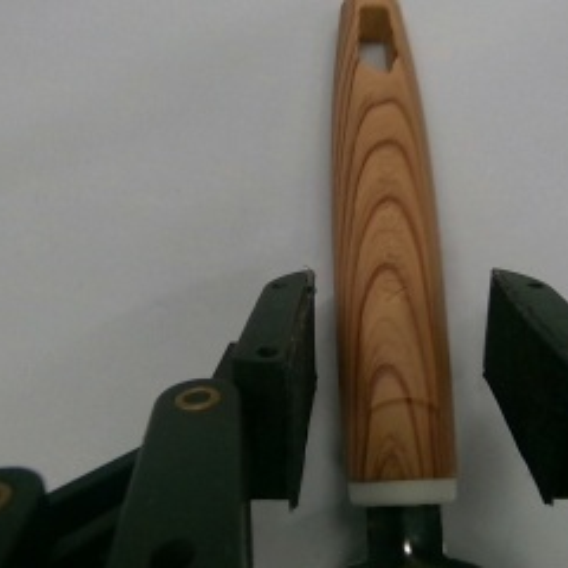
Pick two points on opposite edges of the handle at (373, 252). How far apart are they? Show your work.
Real span ≈ 1.8 cm
Opposite edges: (334, 255), (438, 249)
Span in the image = √((438 - 334)² + (255 - 249)²) = 104 px
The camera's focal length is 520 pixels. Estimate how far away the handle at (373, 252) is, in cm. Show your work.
Depth = focal length · real span / span in the image = 520 · 1.8 / 104 = 9.0 cm
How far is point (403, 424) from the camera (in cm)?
7.9
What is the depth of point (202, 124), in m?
0.13
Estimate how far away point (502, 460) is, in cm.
10.8
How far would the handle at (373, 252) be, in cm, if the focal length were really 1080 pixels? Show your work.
Depth = focal length · real span / span in the image = 1080 · 1.8 / 104 = 18.7 cm
